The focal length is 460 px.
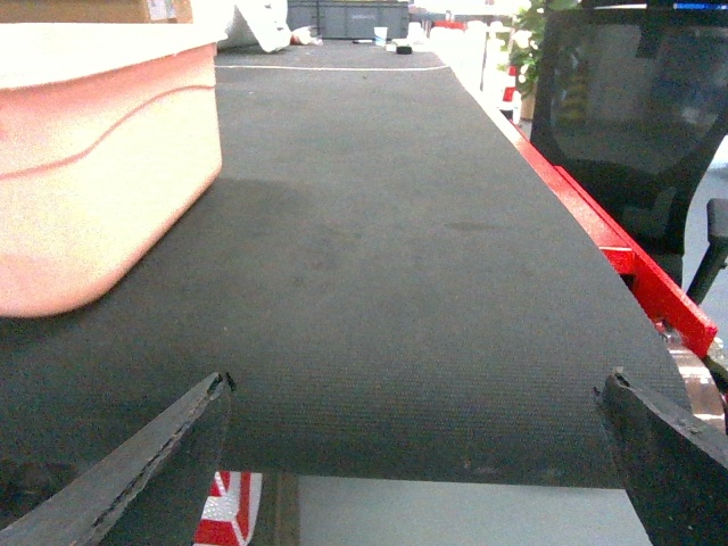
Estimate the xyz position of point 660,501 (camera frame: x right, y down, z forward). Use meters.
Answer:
(0.052, 0.040, 0.082)

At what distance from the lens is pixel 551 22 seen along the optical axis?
1177 mm

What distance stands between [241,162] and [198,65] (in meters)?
0.201

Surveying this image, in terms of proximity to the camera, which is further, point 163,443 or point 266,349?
point 266,349

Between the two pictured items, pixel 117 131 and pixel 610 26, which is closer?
pixel 117 131

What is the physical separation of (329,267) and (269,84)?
3.138 ft

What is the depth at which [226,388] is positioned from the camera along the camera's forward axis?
0.104 meters

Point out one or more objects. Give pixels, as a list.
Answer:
- black chair (637, 114)

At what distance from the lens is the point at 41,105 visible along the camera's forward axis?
214 millimetres

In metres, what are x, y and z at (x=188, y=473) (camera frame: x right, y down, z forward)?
(-0.034, 0.036, 0.085)

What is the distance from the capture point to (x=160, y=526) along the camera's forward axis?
0.077 m

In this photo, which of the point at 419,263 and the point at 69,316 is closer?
the point at 69,316

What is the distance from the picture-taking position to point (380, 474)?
24.6cm

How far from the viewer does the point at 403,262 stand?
353mm

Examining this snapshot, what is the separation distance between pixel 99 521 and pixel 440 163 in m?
0.568

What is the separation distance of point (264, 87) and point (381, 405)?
1.047 m

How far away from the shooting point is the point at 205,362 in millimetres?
265

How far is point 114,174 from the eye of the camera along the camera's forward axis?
0.923 ft
